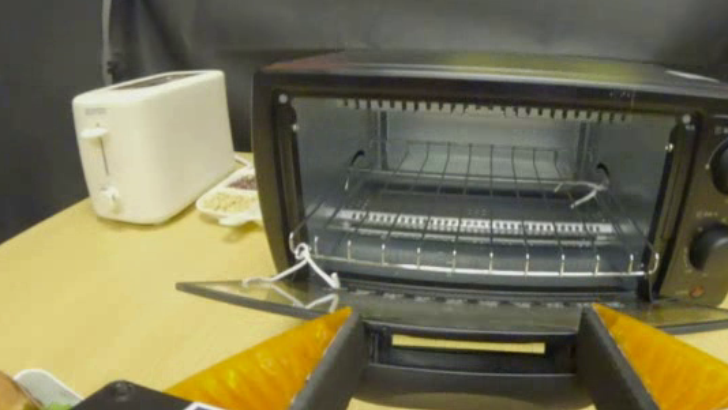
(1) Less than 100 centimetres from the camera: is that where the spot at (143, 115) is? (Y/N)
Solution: Y.
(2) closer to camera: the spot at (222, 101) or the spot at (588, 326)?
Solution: spot at (588, 326)
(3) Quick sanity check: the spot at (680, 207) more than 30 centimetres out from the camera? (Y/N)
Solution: N.
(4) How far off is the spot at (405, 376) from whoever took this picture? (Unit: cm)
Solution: 14.5
